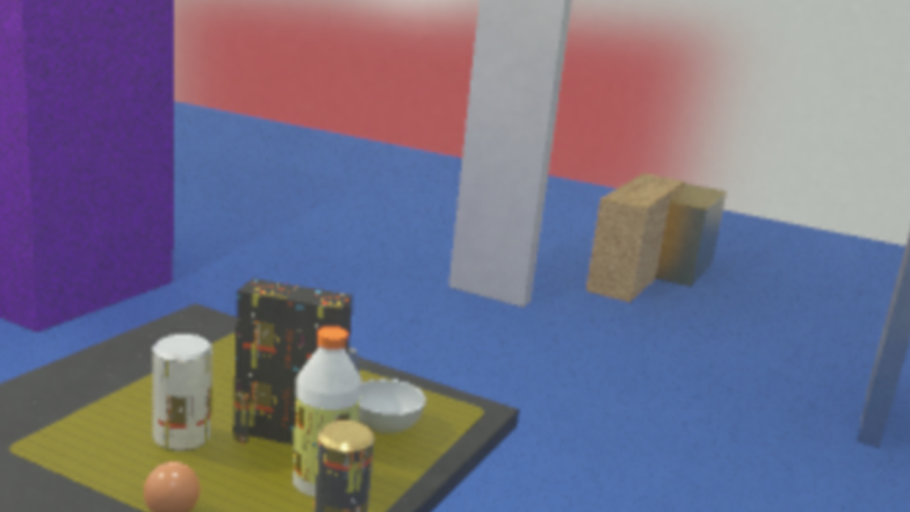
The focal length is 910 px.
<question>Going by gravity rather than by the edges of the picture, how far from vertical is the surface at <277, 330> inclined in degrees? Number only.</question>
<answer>0</answer>
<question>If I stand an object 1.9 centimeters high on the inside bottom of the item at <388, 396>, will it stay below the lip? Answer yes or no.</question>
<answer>Yes</answer>
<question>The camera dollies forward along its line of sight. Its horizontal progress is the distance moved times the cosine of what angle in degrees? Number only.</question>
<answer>18</answer>
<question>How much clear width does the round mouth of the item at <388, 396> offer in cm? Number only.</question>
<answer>8.7</answer>
